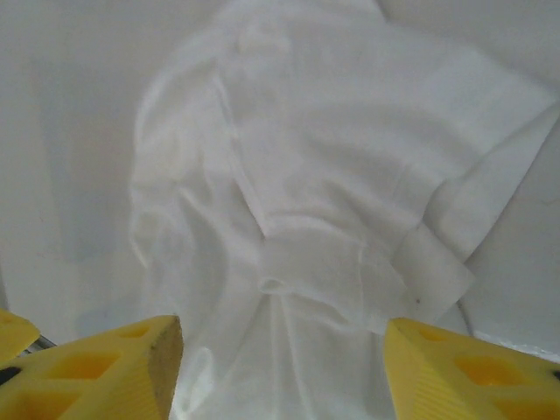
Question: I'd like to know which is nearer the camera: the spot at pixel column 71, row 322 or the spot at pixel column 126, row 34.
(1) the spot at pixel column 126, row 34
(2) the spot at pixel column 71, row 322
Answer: (1)

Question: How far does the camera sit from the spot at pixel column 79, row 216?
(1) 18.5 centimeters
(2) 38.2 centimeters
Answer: (2)

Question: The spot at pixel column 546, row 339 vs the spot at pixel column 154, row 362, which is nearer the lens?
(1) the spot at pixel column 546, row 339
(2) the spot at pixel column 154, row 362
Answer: (2)

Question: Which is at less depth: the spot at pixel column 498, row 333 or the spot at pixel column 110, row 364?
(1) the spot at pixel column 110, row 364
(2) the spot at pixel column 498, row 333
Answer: (1)

